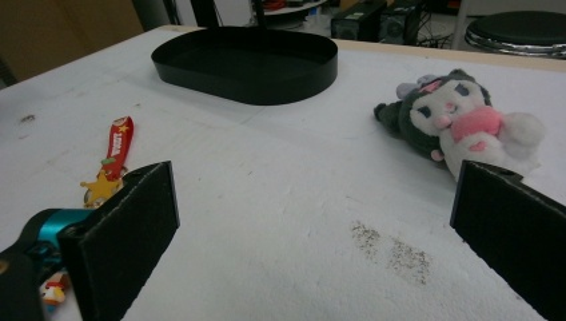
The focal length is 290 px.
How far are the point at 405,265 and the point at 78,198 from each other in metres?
0.263

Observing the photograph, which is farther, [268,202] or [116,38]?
[116,38]

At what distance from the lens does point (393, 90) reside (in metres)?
0.324

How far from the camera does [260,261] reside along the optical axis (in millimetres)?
183

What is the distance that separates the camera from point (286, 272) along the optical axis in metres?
0.175

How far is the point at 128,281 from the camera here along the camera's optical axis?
66 millimetres

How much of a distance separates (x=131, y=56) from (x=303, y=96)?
39.1cm

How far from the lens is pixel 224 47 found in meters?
0.498

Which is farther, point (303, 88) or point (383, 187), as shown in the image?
point (303, 88)

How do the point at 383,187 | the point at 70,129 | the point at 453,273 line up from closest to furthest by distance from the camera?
the point at 453,273 → the point at 383,187 → the point at 70,129

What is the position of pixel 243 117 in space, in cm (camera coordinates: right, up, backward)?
(-4.3, 4.7, -32.0)

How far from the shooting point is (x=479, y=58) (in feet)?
1.190

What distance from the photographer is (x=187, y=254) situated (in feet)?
0.632

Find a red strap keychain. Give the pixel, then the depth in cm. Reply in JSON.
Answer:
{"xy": [119, 143], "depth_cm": 29.3}

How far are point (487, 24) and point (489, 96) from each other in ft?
3.128

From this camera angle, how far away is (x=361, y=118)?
0.289 m

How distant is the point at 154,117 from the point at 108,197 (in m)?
0.137

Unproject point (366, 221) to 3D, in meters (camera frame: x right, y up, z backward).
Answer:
(0.056, -0.041, -0.196)

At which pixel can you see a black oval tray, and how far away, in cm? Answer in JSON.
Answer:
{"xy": [247, 60], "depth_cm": 44.0}
